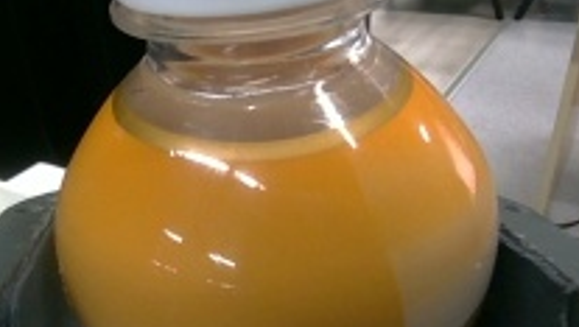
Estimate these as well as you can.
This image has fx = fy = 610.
The distance from the camera to the bottle seen at <272, 258> is 6 centimeters.
The distance between the lens and pixel <225, 180> is 7 centimeters.
Pixel <448, 283> appears at a camera distance of 7 centimeters.
For pixel <552, 278> versus pixel <527, 115>, closer to the camera is pixel <552, 278>.
In the real scene, pixel <26, 6> and the bottle seen at <272, 258> are separated by 143 centimeters, point to point.
The real-world distance between pixel <552, 278> and pixel <527, 115> is approximately 227 centimeters.
The image puts pixel <163, 194> at a depth of 7 centimeters.
